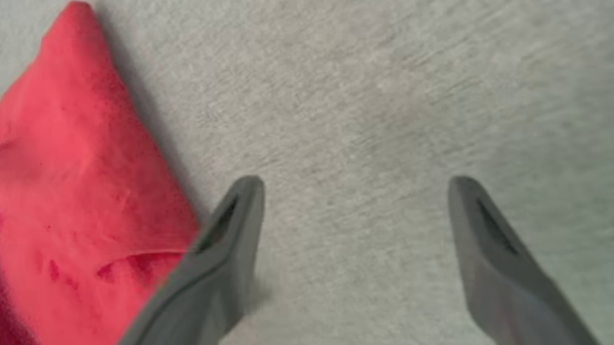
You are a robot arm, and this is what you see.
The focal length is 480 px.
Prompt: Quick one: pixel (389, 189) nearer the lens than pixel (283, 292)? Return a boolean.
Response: true

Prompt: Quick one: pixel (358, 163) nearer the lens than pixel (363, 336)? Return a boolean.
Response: true

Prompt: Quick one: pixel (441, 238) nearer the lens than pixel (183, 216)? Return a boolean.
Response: true

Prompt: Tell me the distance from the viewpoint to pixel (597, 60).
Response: about 91 millimetres

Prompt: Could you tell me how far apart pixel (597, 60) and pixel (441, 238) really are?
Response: about 59 millimetres

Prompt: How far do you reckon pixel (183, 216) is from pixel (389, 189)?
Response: about 86 millimetres

